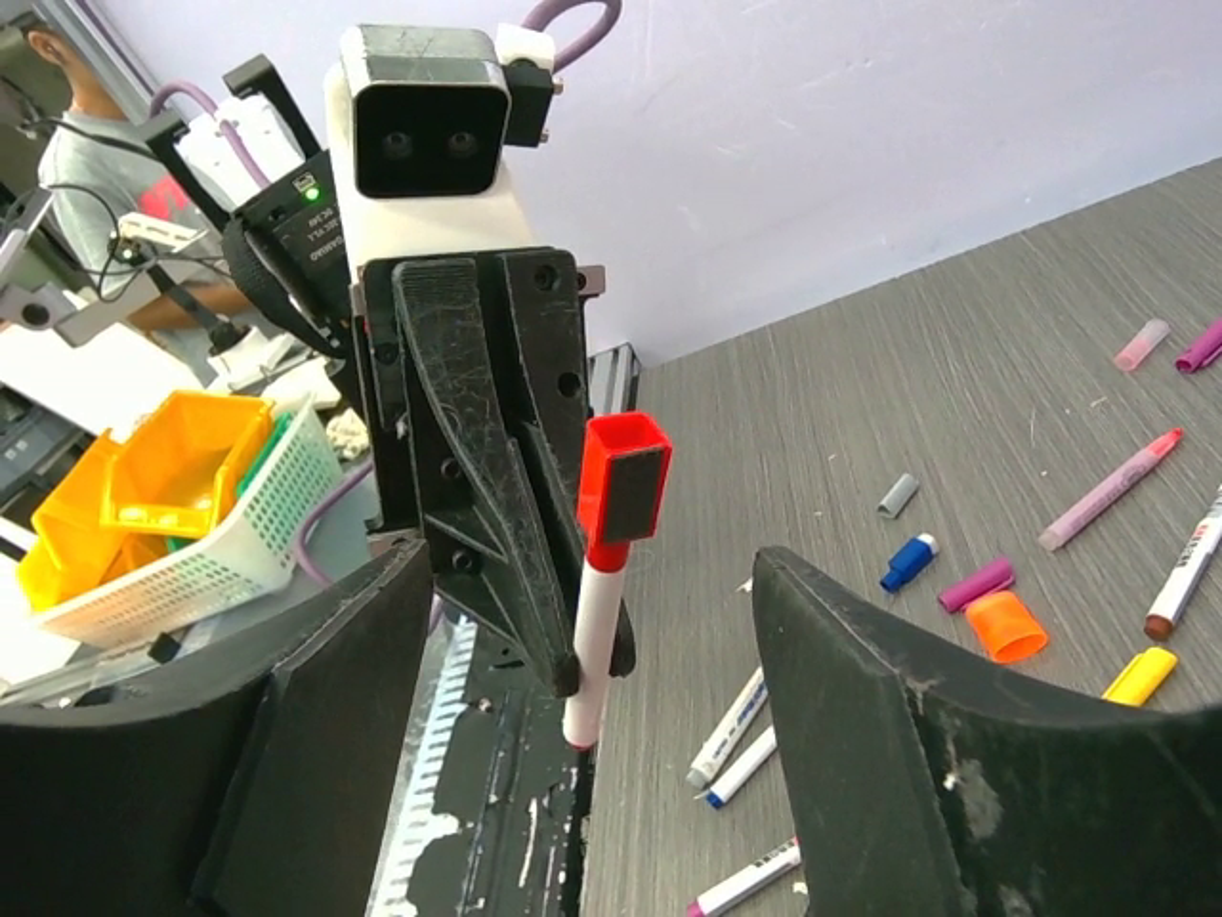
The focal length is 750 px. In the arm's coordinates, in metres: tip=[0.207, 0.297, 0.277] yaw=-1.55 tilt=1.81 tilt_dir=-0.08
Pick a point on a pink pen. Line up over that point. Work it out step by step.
Pink pen: pixel (1138, 467)
Spot straight below the gripper: (589, 556)
Offset right in the image ≈ 0.216 m
Offset up in the image ≈ 0.224 m
Image right, in the arm's axes = (cos(yaw), sin(yaw)) = (cos(-1.55), sin(-1.55)) = (0.021, -1.000)
Image up, in the arm's axes = (-sin(yaw), cos(yaw)) = (1.000, 0.021)
Move = offset right × image right + offset up × image up = 0.216 × (0.021, -1.000) + 0.224 × (1.000, 0.021) = (0.229, -0.211) m
Goal = tip + move = (0.207, 0.297) + (0.229, -0.211) = (0.436, 0.086) m
Length of the move = √(0.229² + (-0.211)²) = 0.311 m
Already lined up (within 0.02 m)? 0.311 ≥ 0.02, so no
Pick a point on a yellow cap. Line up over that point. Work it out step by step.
Yellow cap: pixel (1152, 667)
Spot straight below the gripper: (589, 556)
Offset right in the image ≈ 0.158 m
Offset up in the image ≈ 0.106 m, ignoring height (the point only appears below the landing spot because of the viewpoint)
Image right, in the arm's axes = (cos(yaw), sin(yaw)) = (cos(-1.55), sin(-1.55)) = (0.021, -1.000)
Image up, in the arm's axes = (-sin(yaw), cos(yaw)) = (1.000, 0.021)
Move = offset right × image right + offset up × image up = 0.158 × (0.021, -1.000) + 0.106 × (1.000, 0.021) = (0.109, -0.156) m
Goal = tip + move = (0.207, 0.297) + (0.109, -0.156) = (0.316, 0.141) m
Length of the move = √(0.109² + (-0.156)²) = 0.190 m
Already lined up (within 0.02 m)? 0.190 ≥ 0.02, so no
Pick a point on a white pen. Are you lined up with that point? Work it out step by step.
White pen: pixel (1173, 597)
Spot straight below the gripper: (589, 556)
Offset right in the image ≈ 0.185 m
Offset up in the image ≈ 0.139 m, ignoring height (the point only appears below the landing spot because of the viewpoint)
Image right, in the arm's axes = (cos(yaw), sin(yaw)) = (cos(-1.55), sin(-1.55)) = (0.021, -1.000)
Image up, in the arm's axes = (-sin(yaw), cos(yaw)) = (1.000, 0.021)
Move = offset right × image right + offset up × image up = 0.185 × (0.021, -1.000) + 0.139 × (1.000, 0.021) = (0.143, -0.182) m
Goal = tip + move = (0.207, 0.297) + (0.143, -0.182) = (0.350, 0.115) m
Length of the move = √(0.143² + (-0.182)²) = 0.231 m
Lined up (within 0.02 m)? 0.231 ≥ 0.02, so no
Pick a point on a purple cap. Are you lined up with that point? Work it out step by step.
Purple cap: pixel (995, 577)
Spot straight below the gripper: (589, 556)
Offset right in the image ≈ 0.121 m
Offset up in the image ≈ 0.181 m, ignoring height (the point only appears below the landing spot because of the viewpoint)
Image right, in the arm's axes = (cos(yaw), sin(yaw)) = (cos(-1.55), sin(-1.55)) = (0.021, -1.000)
Image up, in the arm's axes = (-sin(yaw), cos(yaw)) = (1.000, 0.021)
Move = offset right × image right + offset up × image up = 0.121 × (0.021, -1.000) + 0.181 × (1.000, 0.021) = (0.184, -0.117) m
Goal = tip + move = (0.207, 0.297) + (0.184, -0.117) = (0.391, 0.180) m
Length of the move = √(0.184² + (-0.117)²) = 0.218 m
Lined up (within 0.02 m)? 0.218 ≥ 0.02, so no
